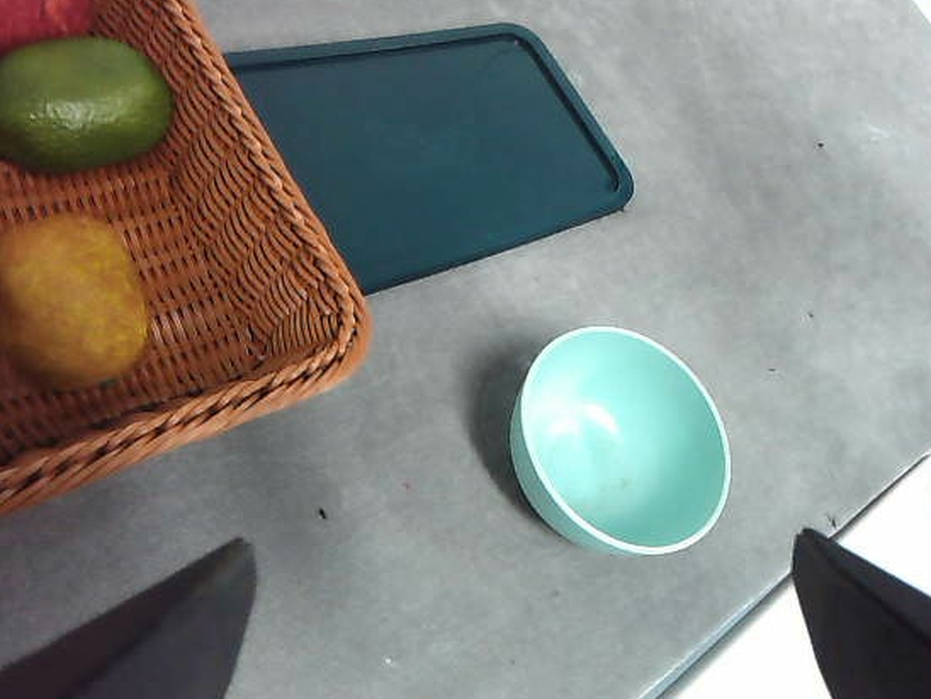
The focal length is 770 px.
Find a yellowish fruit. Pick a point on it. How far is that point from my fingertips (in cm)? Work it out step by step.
Where the fingertips would meet: pixel (533, 555), depth ≈ 12.3 cm
Yellowish fruit: pixel (65, 300), depth ≈ 29.0 cm
Ahead = object depth - fingertip depth = 29.0 - 12.3 = 16.7 cm
Right of the fingertips ≈ -17.4 cm
Down from the fingertips ≈ -5.6 cm
Straight-line distance = √(ahead² + right² + down²) = √(16.7² + (-17.4)² + (-5.6)²) = 24.8 cm
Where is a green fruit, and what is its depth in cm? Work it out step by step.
Location: (75, 102)
Opposite edges: (73, 38), (73, 172)
Apparent size = 172 - 38 = 134 px
Real size ≈ 5.8 cm
Depth = focal length · real size / apparent size = 770 · 5.8 / 134 = 33.3 cm
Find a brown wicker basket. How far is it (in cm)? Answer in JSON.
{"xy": [228, 215], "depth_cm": 36.5}
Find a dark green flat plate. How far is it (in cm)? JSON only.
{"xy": [428, 150], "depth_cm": 48.0}
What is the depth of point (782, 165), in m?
0.65
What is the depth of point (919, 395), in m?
0.59
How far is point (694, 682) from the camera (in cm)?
40.2
